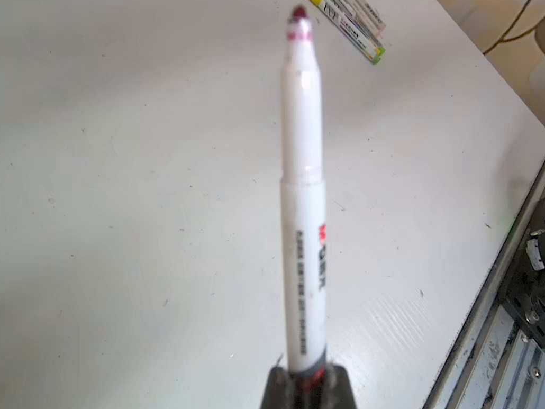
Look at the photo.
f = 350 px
the white pen at pixel column 304, row 198 end-to-end length (cm): 8.5
the white pen at pixel column 304, row 198 span across (cm): 1.1
viewer distance to the white pen at pixel column 304, row 198 (cm): 8.3
